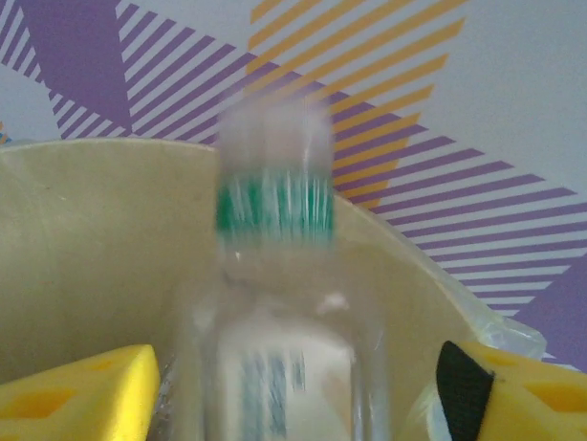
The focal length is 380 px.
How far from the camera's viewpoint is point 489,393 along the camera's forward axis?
0.232 feet

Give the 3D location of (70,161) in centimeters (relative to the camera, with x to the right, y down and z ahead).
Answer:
(-10.4, -2.8, 17.4)

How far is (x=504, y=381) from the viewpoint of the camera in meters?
0.069

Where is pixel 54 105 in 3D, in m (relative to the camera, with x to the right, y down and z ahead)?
(-0.187, -0.090, 0.291)

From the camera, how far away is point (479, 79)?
142mm

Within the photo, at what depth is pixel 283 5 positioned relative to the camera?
0.161m

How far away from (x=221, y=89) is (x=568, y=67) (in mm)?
154

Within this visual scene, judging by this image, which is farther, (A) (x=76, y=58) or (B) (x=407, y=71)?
(A) (x=76, y=58)

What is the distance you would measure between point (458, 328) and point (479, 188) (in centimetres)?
6.3

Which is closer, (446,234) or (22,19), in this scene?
(446,234)

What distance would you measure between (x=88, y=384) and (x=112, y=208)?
0.145 meters

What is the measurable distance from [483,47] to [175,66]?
0.156 meters

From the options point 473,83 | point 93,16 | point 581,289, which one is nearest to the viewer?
point 473,83

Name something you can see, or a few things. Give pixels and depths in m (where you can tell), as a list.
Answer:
- bin (87, 239): 0.204 m
- blurred green-banded bottle (278, 278)

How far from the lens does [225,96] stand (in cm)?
20.4

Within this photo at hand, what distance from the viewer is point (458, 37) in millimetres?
137

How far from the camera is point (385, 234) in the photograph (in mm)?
159

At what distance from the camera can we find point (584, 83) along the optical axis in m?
0.127
